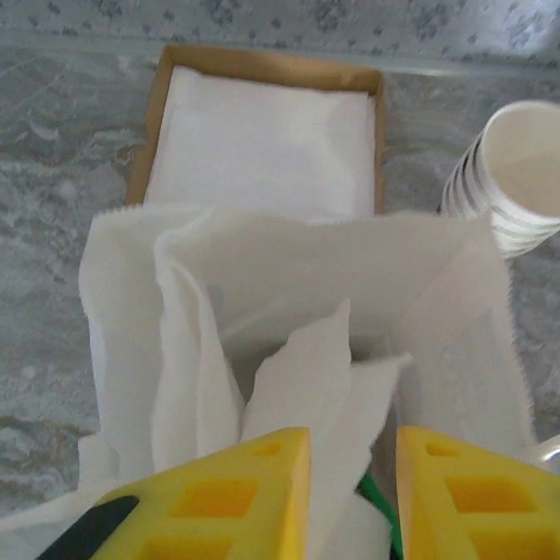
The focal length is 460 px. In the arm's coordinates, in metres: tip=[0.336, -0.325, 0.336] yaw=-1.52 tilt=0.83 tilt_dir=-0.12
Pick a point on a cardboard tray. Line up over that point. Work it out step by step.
Cardboard tray: pixel (271, 55)
Where the gripper would land: (288, 457)
Error right in the image ≈ -0.035 m
Error up in the image ≈ 0.365 m
Image right, in the arm's axes = (cos(yaw), sin(yaw)) = (cos(-1.52), sin(-1.52)) = (0.051, -0.999)
Image up, in the arm's axes = (-sin(yaw), cos(yaw)) = (0.999, 0.051)
Move = error right * image right + error up * image up = -0.035 * (0.051, -0.999) + 0.365 * (0.999, 0.051) = (0.363, 0.054) m
Target = tip + move = (0.336, -0.325) + (0.363, 0.054) = (0.699, -0.271) m
Distance to move = sqrt(0.363^2 + 0.054^2) = 0.367 m
Lined up to begin with (within 0.02 m)? 0.367 >= 0.02, so no
